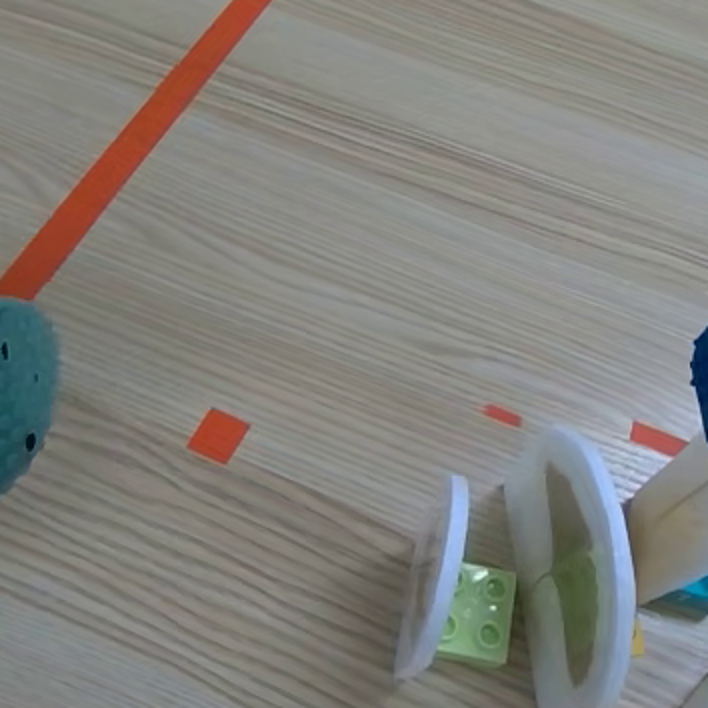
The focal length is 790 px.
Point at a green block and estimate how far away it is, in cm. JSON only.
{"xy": [477, 629], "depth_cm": 28.2}
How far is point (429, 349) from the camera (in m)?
0.35
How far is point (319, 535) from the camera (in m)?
0.31
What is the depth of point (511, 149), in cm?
41.5
